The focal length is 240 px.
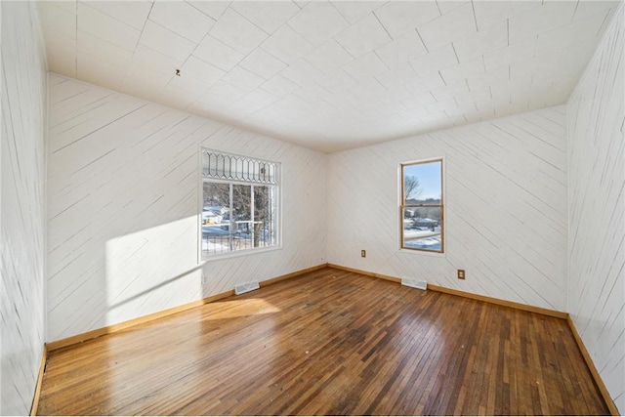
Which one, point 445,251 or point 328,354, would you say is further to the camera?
point 445,251

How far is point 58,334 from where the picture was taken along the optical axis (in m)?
2.26

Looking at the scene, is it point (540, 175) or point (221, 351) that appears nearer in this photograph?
point (221, 351)

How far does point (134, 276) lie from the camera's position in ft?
8.91

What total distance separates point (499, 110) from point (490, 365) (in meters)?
2.98

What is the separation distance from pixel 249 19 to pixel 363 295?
139 inches

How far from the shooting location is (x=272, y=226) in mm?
4422

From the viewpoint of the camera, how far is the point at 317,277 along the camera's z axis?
15.0 feet

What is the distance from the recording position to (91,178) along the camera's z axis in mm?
2455

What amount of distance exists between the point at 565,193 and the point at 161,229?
4995 mm

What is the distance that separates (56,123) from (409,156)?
15.1 ft

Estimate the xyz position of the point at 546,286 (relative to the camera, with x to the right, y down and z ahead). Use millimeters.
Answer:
(2963, 990, 3004)

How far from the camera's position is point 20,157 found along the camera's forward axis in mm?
1384

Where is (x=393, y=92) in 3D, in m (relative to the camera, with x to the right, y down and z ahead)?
(0.88, -1.27, 2.60)

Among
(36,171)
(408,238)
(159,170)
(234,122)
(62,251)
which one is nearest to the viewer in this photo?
(36,171)

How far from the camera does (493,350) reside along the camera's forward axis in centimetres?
225

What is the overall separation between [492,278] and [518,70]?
8.67 ft

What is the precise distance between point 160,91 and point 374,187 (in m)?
3.64

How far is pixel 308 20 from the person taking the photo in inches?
63.6

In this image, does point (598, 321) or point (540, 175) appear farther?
point (540, 175)

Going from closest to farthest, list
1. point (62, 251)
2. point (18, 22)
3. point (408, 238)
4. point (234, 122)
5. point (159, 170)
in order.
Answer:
point (18, 22), point (62, 251), point (159, 170), point (234, 122), point (408, 238)

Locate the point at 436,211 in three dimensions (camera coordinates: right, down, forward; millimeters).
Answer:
(2084, 49, 4000)

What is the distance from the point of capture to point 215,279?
346 centimetres
